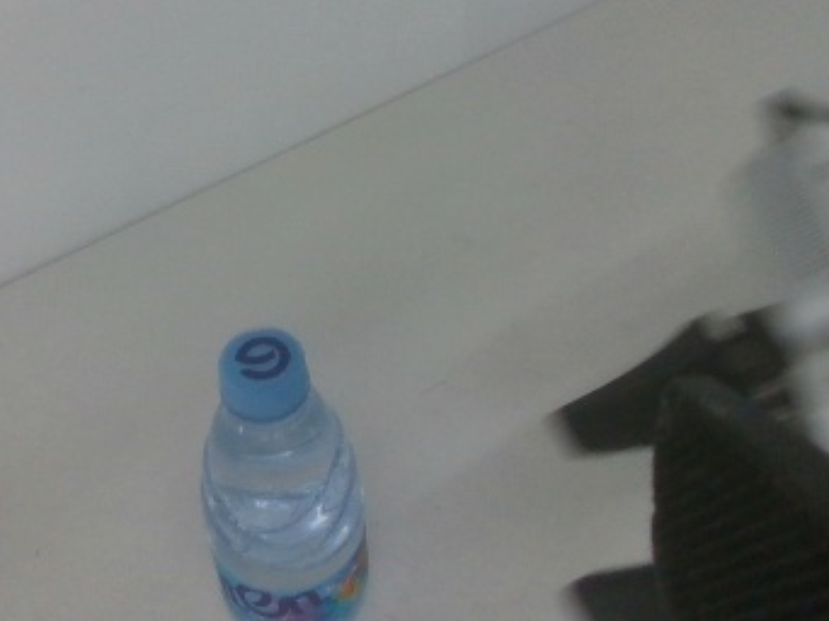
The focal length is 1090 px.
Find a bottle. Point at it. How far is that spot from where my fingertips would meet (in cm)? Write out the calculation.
Where the fingertips would meet: at (332, 456), depth ~ 11.9 cm
Bottle: at (277, 481), depth ~ 39.0 cm
Ahead = object depth - fingertip depth = 39.0 - 11.9 = 27.1 cm
Right of the fingertips ~ -1.1 cm
Down from the fingertips ~ 7.4 cm
Total distance = sqrt(ahead**2 + right**2 + down**2) = sqrt(27.1**2 + (-1.1)**2 + 7.4**2) = 28.1 cm
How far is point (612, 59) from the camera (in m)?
0.767
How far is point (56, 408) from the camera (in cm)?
58.9
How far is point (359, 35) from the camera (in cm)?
70.6
